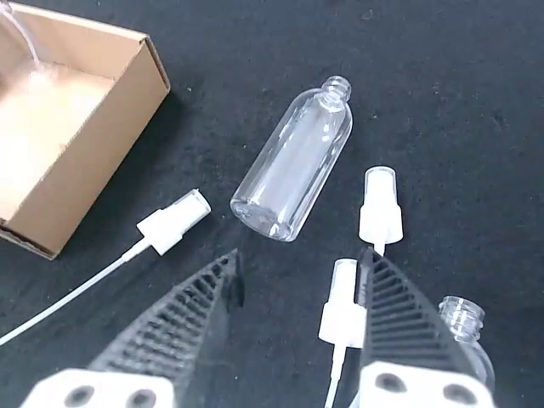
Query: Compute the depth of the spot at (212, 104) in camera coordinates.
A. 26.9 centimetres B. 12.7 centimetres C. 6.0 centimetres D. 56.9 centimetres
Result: A.
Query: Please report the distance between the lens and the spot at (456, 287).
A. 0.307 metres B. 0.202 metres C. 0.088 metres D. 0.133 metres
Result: B.
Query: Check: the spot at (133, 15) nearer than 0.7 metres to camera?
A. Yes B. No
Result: A.
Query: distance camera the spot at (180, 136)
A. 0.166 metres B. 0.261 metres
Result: B.
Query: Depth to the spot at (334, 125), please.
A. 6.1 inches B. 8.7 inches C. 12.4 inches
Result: B.
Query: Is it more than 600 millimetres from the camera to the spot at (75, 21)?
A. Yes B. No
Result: B.
